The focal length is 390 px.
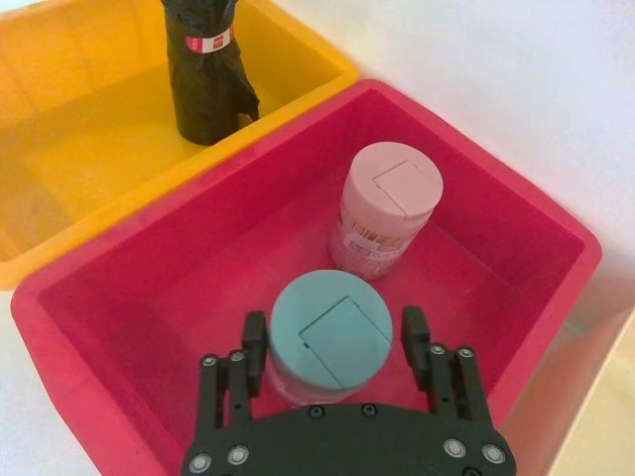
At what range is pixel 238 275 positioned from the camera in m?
0.246

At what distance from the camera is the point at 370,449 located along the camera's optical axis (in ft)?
0.306

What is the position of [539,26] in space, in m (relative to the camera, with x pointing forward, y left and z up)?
(0.191, -0.109, 0.105)

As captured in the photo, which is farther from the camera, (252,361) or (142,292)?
(142,292)

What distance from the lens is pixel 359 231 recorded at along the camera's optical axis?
21.2 cm

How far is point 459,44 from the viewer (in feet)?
0.731

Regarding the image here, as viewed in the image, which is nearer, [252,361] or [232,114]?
[252,361]

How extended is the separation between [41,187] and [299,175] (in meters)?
0.174

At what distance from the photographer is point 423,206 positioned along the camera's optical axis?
0.639 ft

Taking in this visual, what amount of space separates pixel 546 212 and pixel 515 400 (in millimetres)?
114

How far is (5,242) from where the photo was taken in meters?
0.237

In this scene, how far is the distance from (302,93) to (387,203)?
15.0 cm

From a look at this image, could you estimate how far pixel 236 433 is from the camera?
0.100 m

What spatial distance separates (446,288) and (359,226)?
0.092m

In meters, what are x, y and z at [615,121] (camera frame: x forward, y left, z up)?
(0.192, -0.148, 0.058)

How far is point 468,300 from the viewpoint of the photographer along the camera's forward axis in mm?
259
